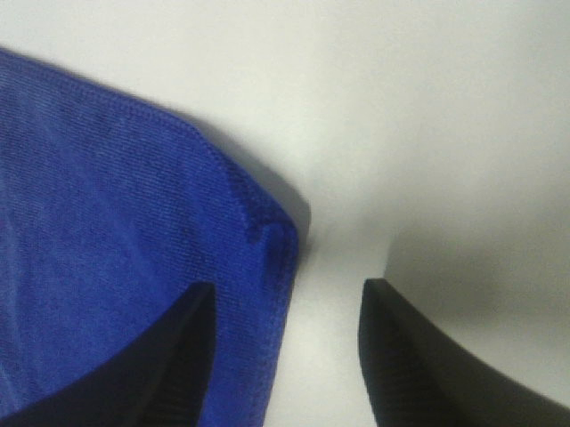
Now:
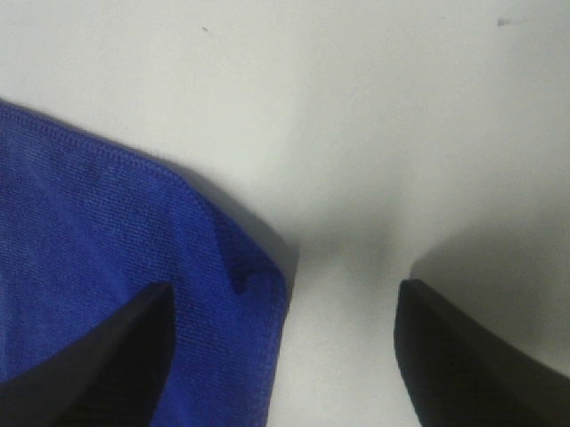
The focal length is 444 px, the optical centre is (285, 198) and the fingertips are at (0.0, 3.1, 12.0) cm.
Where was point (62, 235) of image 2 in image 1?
[73, 188]
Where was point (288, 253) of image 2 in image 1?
[301, 204]
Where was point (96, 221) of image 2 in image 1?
[108, 172]
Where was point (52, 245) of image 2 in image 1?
[63, 198]
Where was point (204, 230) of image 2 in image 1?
[217, 182]
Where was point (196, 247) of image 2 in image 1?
[208, 200]
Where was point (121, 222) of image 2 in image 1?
[133, 174]
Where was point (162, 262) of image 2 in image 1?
[173, 215]
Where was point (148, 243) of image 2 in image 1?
[159, 195]
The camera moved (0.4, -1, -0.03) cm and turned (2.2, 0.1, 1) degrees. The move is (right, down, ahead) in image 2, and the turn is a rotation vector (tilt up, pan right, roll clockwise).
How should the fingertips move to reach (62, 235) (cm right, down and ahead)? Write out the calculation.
Same point in image 1: (73, 188)
Lens distortion: small
Without the rotation = (73, 188) rotated by (-2.2, -0.1, -1) degrees = (72, 209)
Disparity in y = 209 - 235 = -26 px
Pixels from centre = 209 - 198 = 11 px
Depth = (focal length * move down - pixels from centre * move ahead) / disparity = (444 * (-1) - 11 * (-0.03)) / (-26) = (-444 - (-0.33)) / (-26) = -443.67 / (-26) = 17.1 cm
Right of the camera = (x - centre x) * depth / focal length = (62 - 285) * 17.1 / 444 = -8.6 cm
Down from the camera = (y - centre y) * depth / focal length = (235 - 198) * 17.1 / 444 = 1.4 cm
From the fingertips = (right, down, depth) - fingertips = (-8.6, 1.4, 17.1) - (0.0, 3.1, 12.0) = (-8.6, -1.7, 5.1) cm
Would the fingertips close on that exact spot? no
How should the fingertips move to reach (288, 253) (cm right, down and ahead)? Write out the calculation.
Same point in image 1: (301, 204)
Lens distortion: small
Without the rotation = (301, 204) rotated by (-2.2, -0.1, -1) degrees = (300, 221)
Disparity in y = 221 - 253 = -32 px
Pixels from centre = 221 - 198 = 23 px
Depth = (focal length * move down - pixels from centre * move ahead) / disparity = (444 * (-1) - 23 * (-0.03)) / (-32) = (-444 - (-0.69)) / (-32) = -443.31 / (-32) = 13.9 cm
Right of the camera = (x - centre x) * depth / focal length = (288 - 285) * 13.9 / 444 = 0.1 cm
Down from the camera = (y - centre y) * depth / focal length = (253 - 198) * 13.9 / 444 = 1.7 cm
From the fingertips = (right, down, depth) - fingertips = (0.1, 1.7, 13.9) - (0.0, 3.1, 12.0) = (0.1, -1.4, 1.9) cm
Would the fingertips close on that exact spot? no
